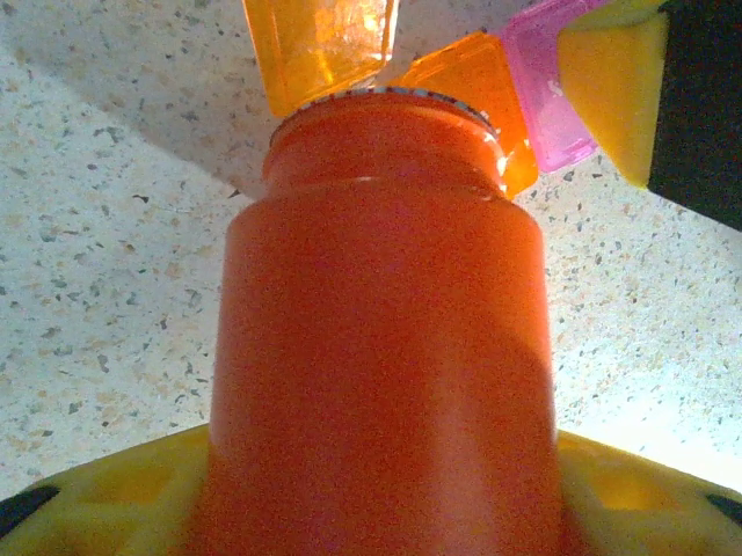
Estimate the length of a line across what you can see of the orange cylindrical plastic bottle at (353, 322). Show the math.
Real size ~ 4.5 cm
Edge pixels: (220, 322), (546, 322)
Size in the image = 546 - 220 = 326 px
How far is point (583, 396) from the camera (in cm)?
17.5
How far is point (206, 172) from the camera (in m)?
0.112
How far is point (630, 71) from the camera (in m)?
0.082
